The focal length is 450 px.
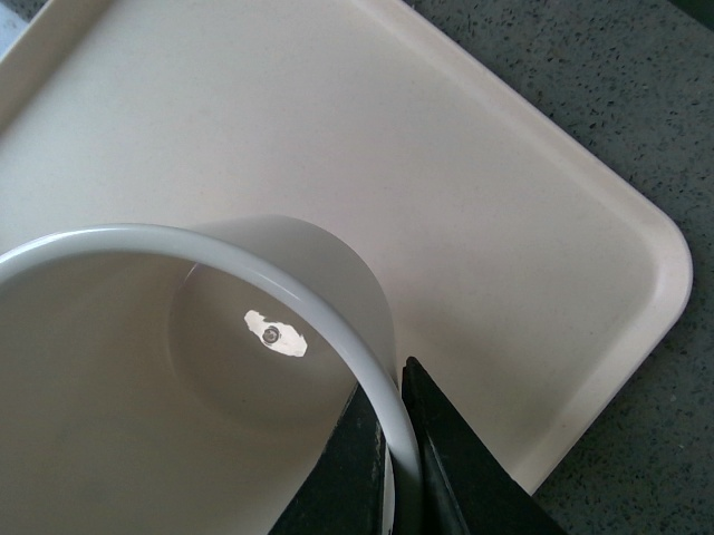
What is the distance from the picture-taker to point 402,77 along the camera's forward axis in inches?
8.12

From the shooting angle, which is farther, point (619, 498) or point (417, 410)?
point (619, 498)

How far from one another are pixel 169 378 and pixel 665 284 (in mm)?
211

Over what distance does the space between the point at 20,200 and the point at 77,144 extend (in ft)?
0.121

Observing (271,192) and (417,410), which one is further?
(271,192)

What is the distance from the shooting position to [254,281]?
6.9 cm

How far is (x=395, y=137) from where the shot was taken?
20.5 cm

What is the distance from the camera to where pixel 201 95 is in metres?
0.206

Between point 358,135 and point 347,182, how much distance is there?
23 millimetres

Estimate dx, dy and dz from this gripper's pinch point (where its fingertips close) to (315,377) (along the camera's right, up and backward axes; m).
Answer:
(-0.025, -0.019, -0.075)

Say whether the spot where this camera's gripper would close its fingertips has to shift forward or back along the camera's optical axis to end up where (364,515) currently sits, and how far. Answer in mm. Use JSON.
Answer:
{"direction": "back", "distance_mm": 42}

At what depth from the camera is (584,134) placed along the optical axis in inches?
8.10

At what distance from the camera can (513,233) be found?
0.204 meters

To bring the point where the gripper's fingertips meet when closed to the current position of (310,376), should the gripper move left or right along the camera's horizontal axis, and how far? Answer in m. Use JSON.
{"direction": "left", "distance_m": 0.026}

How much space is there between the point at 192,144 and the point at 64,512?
15.4 cm

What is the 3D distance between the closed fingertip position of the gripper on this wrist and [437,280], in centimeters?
10.9

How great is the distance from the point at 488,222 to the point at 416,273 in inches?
1.60

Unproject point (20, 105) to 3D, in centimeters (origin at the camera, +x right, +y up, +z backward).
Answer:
(-15.8, 7.9, -20.6)

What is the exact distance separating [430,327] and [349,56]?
0.131m

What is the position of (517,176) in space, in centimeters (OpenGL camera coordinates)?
(7.4, 4.4, -20.4)

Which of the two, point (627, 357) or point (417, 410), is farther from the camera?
point (627, 357)

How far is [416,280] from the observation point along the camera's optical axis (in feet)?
0.668

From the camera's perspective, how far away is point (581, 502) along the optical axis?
20.2cm

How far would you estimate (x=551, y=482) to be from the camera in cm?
20.2

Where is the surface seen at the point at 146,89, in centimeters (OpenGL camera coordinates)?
(-9.9, 8.6, -20.6)
